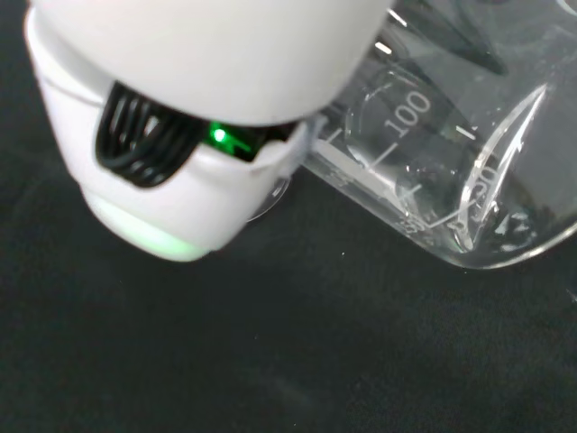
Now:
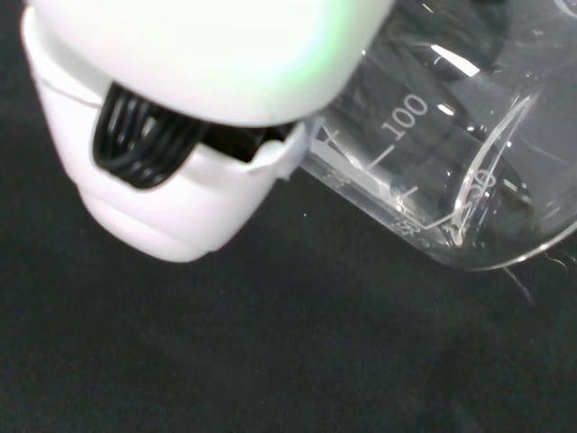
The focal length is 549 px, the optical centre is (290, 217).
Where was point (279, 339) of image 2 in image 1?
[320, 389]
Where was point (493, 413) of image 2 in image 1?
out of view
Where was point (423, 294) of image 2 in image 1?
[483, 336]
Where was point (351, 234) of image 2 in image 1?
[396, 272]
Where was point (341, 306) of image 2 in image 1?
[389, 351]
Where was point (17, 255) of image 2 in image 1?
[66, 308]
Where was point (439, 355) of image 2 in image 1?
[508, 407]
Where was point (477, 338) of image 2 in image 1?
[553, 386]
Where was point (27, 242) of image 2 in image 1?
[75, 295]
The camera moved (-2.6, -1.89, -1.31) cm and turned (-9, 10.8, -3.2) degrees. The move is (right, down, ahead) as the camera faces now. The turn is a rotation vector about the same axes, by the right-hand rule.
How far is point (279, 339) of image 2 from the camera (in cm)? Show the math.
Match in image 1: (320, 389)
Lens distortion: small
Without the rotation = (320, 389) rotated by (9, -10.8, 3.2) degrees = (210, 297)
Parallax in x = 210 - 279 = -69 px
Pixels from centre = 210 - 290 = -80 px
Depth = (focal length * move right - pixels from centre * move ahead) / parallax = (549 * (-2.6) - (-80) * (-1.31)) / (-69) = (-1427.4 - 104.8) / (-69) = -1532.2 / (-69) = 22.2 cm
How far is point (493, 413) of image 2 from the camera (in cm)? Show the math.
Match in image 1: out of view, so can't triangulate
Depth ~ 21.9 cm
